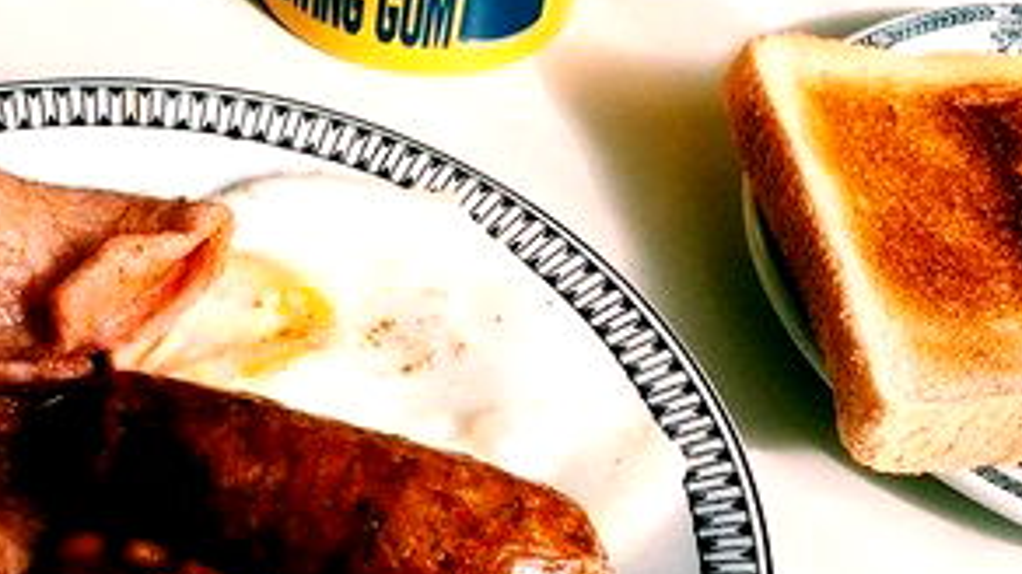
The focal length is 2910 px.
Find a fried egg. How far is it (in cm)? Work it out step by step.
Pixel: (421, 337)
Endpoints: (232, 253), (673, 456)
Apparent size = √((673 − 232)² + (456 − 253)²) = 485 px
True size ≈ 9.8 cm
Distance from the camera = focal length × true size / apparent size = 2910 × 9.8 / 485 = 58.8 cm
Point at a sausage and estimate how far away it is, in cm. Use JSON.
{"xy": [334, 505], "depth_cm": 53.2}
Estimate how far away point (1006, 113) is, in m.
0.655
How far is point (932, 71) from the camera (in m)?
0.667
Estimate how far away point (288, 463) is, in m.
0.535
